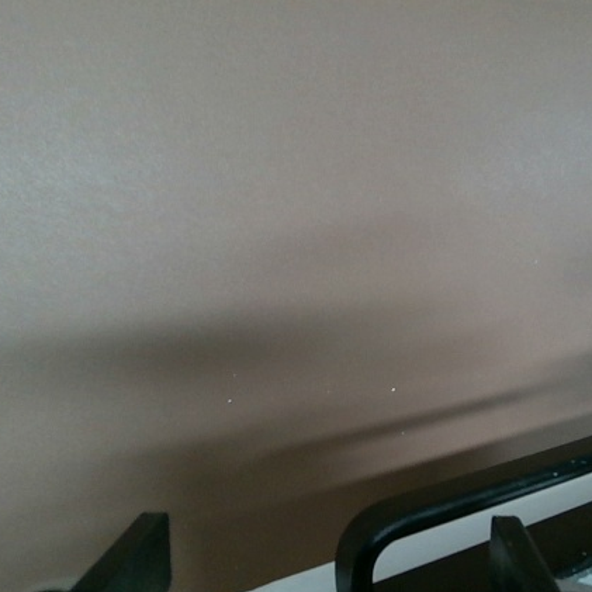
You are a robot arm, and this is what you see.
Q1. Could you tell me how far to the left or right the handle is from the fingers (meters)? Format: JSON Count right as positive.
A1. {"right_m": 0.021}

Q2. What depth does the camera see the handle at (meters)? Format: JSON
A2. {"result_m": 0.180}

